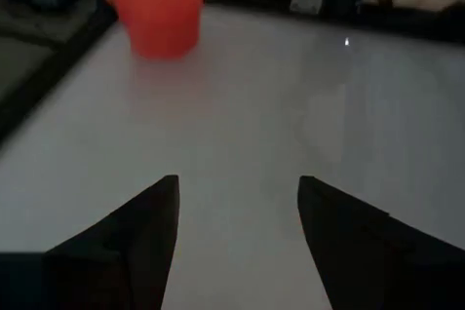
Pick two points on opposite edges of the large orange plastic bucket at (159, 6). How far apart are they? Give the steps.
Real size ≈ 11.5 cm
Edges: (116, 8), (201, 8)
Apparent size = 201 - 116 = 85 px
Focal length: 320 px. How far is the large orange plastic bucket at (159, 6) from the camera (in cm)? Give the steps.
Depth = focal length × real size / apparent size = 320 × 11.5 / 85 = 43.3 cm
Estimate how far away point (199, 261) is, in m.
0.29
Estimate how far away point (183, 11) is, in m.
0.42
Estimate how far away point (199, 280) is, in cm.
28.0
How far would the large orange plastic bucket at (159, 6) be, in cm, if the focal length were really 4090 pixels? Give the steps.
Depth = focal length × real size / apparent size = 4090 × 11.5 / 85 = 553.4 cm
